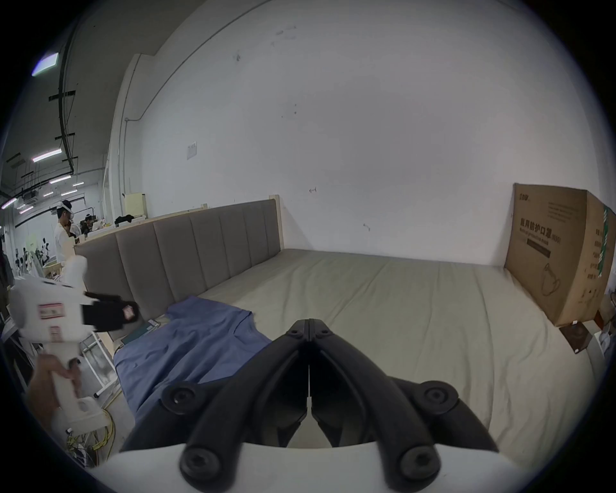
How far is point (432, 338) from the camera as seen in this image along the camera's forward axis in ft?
1.24

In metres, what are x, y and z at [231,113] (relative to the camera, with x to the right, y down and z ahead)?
(-0.646, -1.128, 1.187)

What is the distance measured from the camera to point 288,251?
121.6cm

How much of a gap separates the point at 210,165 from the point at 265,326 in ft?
5.16

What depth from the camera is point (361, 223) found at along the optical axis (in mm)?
1026

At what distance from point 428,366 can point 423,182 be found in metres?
0.86

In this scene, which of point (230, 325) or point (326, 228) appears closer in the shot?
point (230, 325)

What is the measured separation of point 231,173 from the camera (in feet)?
4.42

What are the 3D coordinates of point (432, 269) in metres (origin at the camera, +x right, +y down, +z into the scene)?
(0.616, 0.113, 0.761)

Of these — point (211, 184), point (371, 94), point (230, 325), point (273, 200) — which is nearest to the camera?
point (230, 325)

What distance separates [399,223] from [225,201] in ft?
4.53

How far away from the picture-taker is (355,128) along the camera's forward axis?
0.87m

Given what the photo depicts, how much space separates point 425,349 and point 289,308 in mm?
435

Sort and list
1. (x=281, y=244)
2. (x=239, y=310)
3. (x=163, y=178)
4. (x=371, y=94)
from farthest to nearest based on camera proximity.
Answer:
(x=163, y=178) > (x=281, y=244) > (x=371, y=94) > (x=239, y=310)

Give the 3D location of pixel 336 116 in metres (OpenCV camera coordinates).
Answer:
(0.166, -0.768, 0.889)

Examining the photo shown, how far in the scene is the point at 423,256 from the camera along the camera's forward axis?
907mm

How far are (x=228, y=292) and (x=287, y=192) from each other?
0.76 meters

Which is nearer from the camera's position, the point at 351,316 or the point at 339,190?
the point at 351,316

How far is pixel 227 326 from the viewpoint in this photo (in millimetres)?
498

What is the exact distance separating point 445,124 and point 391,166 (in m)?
0.41

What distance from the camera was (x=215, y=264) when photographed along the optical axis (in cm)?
77.5

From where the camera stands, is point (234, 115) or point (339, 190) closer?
point (339, 190)

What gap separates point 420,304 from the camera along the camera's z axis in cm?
53.0
